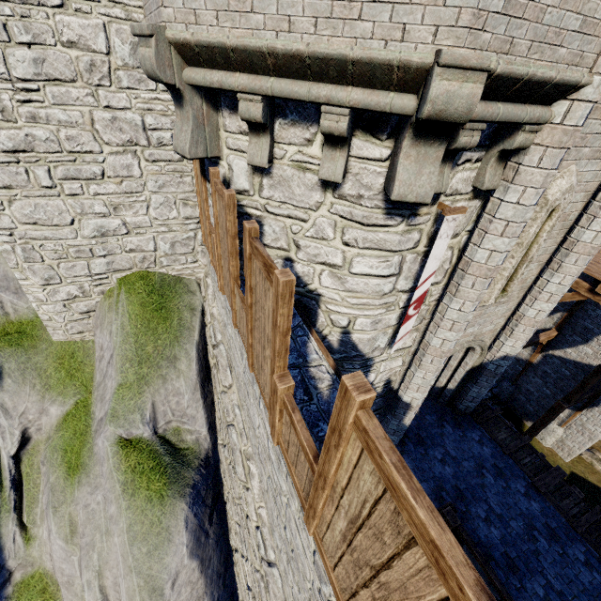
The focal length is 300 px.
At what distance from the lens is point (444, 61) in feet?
8.38

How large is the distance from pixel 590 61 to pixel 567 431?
17.2m

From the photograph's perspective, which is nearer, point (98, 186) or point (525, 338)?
point (98, 186)

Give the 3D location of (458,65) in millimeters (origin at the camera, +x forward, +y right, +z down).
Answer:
(2572, 1354, -2014)

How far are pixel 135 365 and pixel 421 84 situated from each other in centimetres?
710

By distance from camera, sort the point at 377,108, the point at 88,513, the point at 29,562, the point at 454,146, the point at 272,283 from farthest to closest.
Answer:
the point at 29,562 > the point at 88,513 > the point at 454,146 > the point at 377,108 > the point at 272,283

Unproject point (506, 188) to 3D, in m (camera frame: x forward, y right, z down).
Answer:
(4.18, 2.87, -1.56)

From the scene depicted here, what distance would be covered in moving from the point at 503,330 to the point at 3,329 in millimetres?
12793

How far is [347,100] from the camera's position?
10.4 ft

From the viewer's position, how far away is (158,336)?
7.04 metres

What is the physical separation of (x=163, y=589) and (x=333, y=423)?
7495 mm

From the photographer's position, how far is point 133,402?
6.54 metres

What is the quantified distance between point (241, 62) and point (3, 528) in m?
10.8

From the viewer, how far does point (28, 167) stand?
535 centimetres

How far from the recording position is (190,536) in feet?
22.0

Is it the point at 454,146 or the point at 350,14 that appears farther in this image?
the point at 454,146

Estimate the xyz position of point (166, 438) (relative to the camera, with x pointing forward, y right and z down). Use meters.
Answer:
(7.00, -3.12, 3.20)

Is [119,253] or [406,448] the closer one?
[119,253]

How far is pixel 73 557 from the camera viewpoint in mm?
6828

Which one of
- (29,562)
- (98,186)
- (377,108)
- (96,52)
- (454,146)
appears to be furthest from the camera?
(29,562)

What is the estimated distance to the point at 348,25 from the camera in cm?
277

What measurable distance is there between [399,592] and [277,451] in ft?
8.03

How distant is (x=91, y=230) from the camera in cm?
634
